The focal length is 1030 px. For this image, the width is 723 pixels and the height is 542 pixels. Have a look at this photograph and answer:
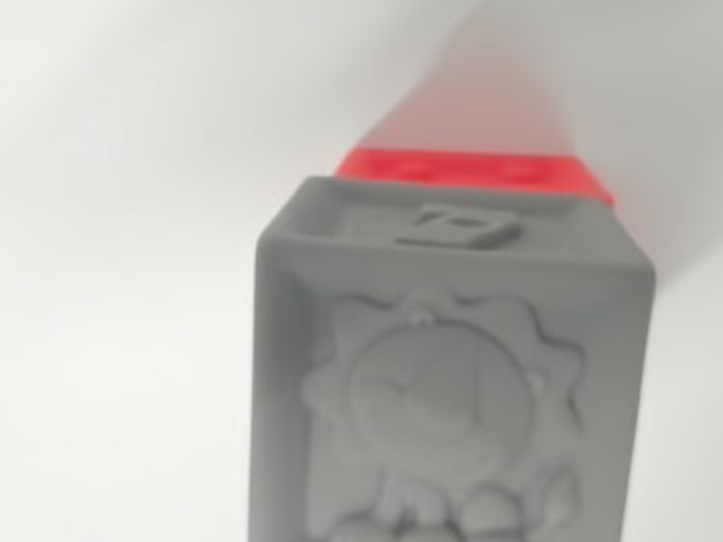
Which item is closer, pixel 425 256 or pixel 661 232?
pixel 425 256

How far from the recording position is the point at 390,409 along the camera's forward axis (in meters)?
0.143

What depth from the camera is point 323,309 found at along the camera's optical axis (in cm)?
14.1

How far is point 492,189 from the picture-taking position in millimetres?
183

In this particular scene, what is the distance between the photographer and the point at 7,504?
271mm

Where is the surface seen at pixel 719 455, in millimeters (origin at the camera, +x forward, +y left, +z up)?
(251, -90, -46)

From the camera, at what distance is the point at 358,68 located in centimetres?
23.6

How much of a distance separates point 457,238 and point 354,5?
9.9cm

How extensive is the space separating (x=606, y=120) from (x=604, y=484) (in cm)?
11.3

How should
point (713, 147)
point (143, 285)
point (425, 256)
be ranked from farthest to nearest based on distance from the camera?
point (143, 285) > point (713, 147) > point (425, 256)

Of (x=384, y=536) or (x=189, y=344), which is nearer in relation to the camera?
(x=384, y=536)

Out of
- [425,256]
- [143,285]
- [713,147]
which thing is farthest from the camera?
[143,285]

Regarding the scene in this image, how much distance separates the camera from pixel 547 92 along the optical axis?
23.4 cm

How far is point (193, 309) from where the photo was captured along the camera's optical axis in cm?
25.4

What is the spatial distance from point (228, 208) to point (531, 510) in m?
0.126

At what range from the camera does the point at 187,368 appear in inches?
10.15

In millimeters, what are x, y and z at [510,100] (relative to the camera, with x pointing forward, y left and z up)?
(235, -34, 39)

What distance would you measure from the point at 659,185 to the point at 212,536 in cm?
14.4

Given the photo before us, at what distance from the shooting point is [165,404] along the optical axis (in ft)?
0.855

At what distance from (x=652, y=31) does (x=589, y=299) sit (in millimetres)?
113

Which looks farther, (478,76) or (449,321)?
(478,76)

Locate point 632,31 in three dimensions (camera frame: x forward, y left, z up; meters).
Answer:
(0.229, -0.060, 0.053)

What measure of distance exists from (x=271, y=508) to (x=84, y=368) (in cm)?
12.5
